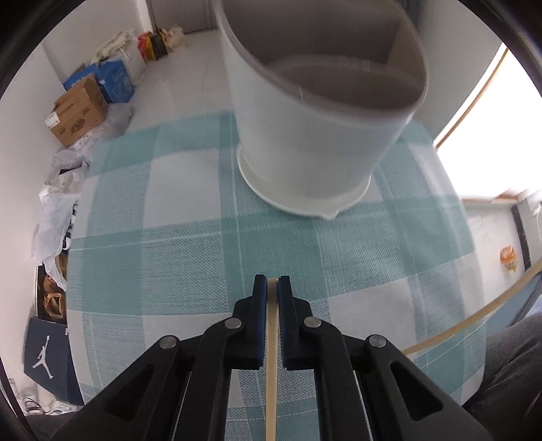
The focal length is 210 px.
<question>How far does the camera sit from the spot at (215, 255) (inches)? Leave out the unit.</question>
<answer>5.9</answer>
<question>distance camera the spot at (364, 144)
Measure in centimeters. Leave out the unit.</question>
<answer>8.1</answer>
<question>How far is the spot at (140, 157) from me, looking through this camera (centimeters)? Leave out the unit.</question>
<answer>17.7</answer>
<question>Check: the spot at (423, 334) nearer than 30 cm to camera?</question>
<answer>yes</answer>
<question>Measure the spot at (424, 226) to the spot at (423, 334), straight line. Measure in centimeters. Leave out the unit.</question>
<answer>10.3</answer>
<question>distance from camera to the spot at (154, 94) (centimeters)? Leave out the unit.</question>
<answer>82.8</answer>
